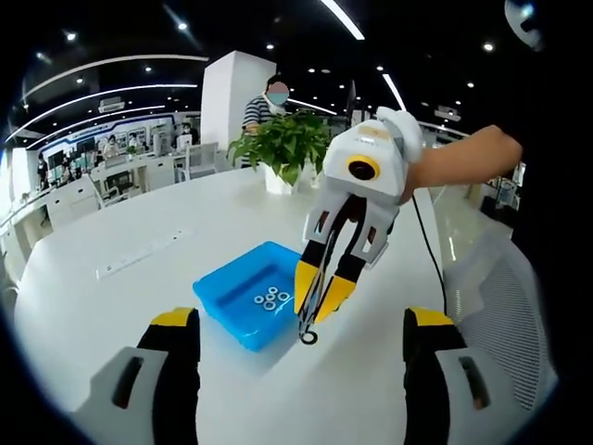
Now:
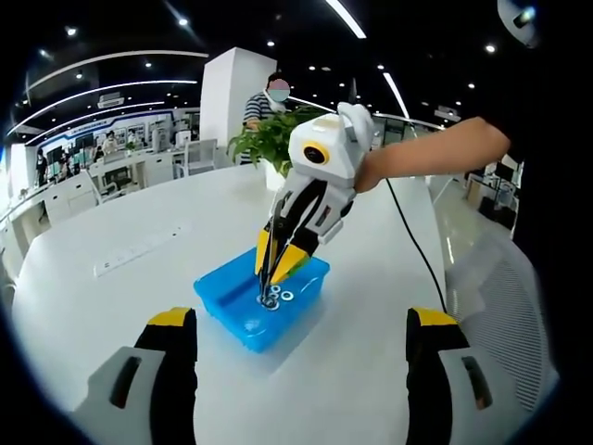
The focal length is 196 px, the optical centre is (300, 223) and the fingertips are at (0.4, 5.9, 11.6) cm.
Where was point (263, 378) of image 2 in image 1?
[260, 376]
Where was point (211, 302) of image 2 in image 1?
[210, 303]
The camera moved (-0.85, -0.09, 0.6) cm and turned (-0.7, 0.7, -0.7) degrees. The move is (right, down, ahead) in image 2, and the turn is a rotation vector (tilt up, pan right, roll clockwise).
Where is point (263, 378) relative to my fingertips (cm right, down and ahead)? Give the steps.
Same point in image 1: (260, 376)
Lens distortion: too large to triangulate
Depth by eye ≈ 16.7 cm
Right of the camera ≈ -4.1 cm
Down from the camera ≈ 17.6 cm
Offset = (right, down, depth) − fingertips = (-4.1, 17.6, 16.7) − (0.4, 5.9, 11.6) = (-4.5, 11.7, 5.1) cm
Between the fingers? no
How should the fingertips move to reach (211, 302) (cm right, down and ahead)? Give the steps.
Same point in image 1: (210, 303)
Lens distortion: too large to triangulate
Depth by eye ≈ 20.5 cm
Right of the camera ≈ -10.7 cm
Down from the camera ≈ 9.6 cm
Offset = (right, down, depth) − fingertips = (-10.7, 9.6, 20.5) − (0.4, 5.9, 11.6) = (-11.1, 3.7, 8.9) cm
Between the fingers? no
